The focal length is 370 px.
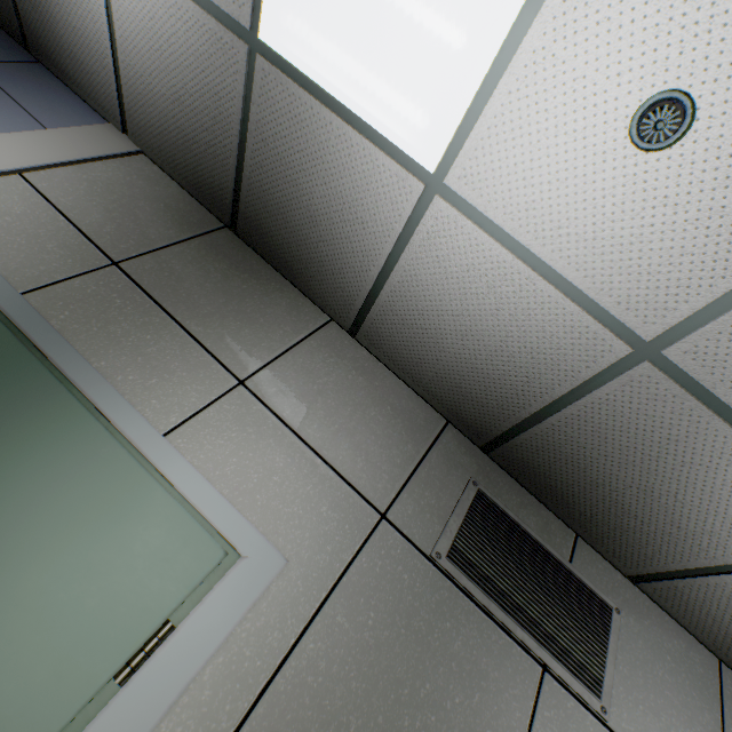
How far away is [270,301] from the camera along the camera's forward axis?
6.96ft

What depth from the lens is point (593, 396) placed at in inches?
60.0

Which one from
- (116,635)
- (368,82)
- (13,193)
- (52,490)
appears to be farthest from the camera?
(13,193)

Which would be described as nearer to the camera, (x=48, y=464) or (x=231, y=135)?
(x=48, y=464)

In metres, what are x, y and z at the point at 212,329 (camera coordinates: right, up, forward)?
(-0.79, 0.18, 1.87)

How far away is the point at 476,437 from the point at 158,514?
1.55 m

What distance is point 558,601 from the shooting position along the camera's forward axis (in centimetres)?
174

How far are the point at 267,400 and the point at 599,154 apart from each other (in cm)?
158

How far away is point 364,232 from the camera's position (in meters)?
1.74

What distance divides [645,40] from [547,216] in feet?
1.54

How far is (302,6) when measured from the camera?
136 centimetres

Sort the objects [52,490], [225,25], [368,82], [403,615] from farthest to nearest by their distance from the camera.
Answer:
[225,25] → [403,615] → [368,82] → [52,490]

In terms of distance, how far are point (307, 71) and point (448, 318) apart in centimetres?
118

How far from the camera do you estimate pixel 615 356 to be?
139 cm

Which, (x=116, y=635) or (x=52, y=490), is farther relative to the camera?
(x=52, y=490)

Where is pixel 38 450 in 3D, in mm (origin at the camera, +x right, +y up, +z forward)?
(-1182, -303, 1320)

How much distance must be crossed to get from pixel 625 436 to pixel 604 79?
1.28 m

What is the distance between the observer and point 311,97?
1.53 meters

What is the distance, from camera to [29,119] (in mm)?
2203

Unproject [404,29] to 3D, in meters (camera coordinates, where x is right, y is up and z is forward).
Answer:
(0.13, 1.12, 1.22)

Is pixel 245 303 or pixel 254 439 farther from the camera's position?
pixel 245 303

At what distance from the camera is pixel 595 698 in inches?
61.4

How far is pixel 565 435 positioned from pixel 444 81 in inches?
59.6
